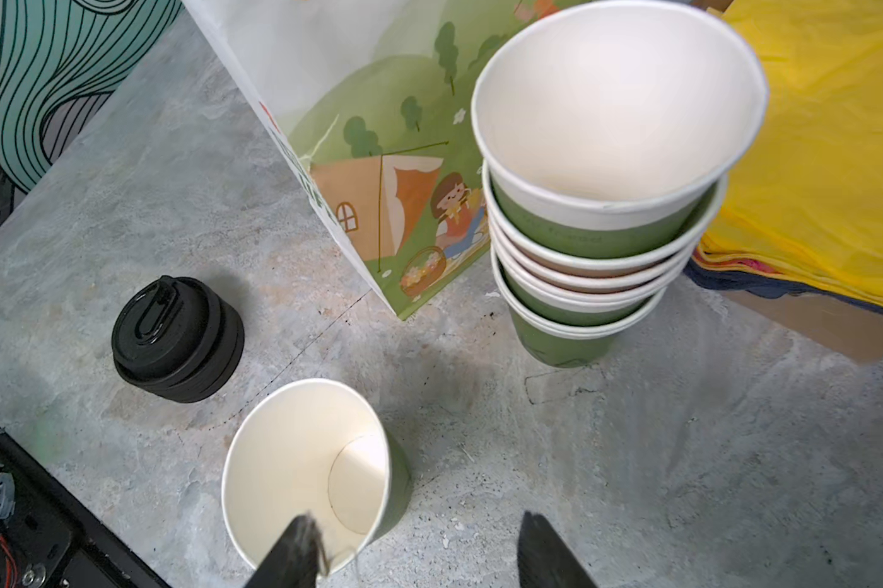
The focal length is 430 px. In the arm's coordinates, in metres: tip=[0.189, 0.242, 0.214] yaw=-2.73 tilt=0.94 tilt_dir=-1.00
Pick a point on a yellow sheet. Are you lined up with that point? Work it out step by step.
Yellow sheet: at (866, 181)
Where the gripper would land if lowered vertically: (481, 528)
Error right in the image ~ 0.258 m
Error up in the image ~ 0.184 m
Image right, in the arm's axes = (cos(yaw), sin(yaw)) = (cos(-2.73), sin(-2.73)) = (-0.916, -0.400)
Image up, in the arm's axes = (-sin(yaw), cos(yaw)) = (0.400, -0.916)
Move = error right * image right + error up * image up = 0.258 * (-0.916, -0.400) + 0.184 * (0.400, -0.916) = (-0.163, -0.272) m
Goal = tip + move = (0.189, 0.242) + (-0.163, -0.272) = (0.026, -0.030) m
Distance to move = sqrt((-0.163)**2 + (-0.272)**2) = 0.317 m
Lined up (within 0.02 m)? 0.317 >= 0.02, so no
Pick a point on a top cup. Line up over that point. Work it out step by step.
Top cup: at (619, 103)
Where the gripper would land if lowered vertically: (481, 528)
Error right in the image ~ 0.078 m
Error up in the image ~ 0.145 m
Image right, in the arm's axes = (cos(yaw), sin(yaw)) = (cos(-2.73), sin(-2.73)) = (-0.916, -0.400)
Image up, in the arm's axes = (-sin(yaw), cos(yaw)) = (0.400, -0.916)
Move = error right * image right + error up * image up = 0.078 * (-0.916, -0.400) + 0.145 * (0.400, -0.916) = (-0.013, -0.164) m
Goal = tip + move = (0.189, 0.242) + (-0.013, -0.164) = (0.176, 0.078) m
Distance to move = sqrt((-0.013)**2 + (-0.164)**2) = 0.165 m
Lined up before moving (within 0.02 m)? 0.165 >= 0.02, so no
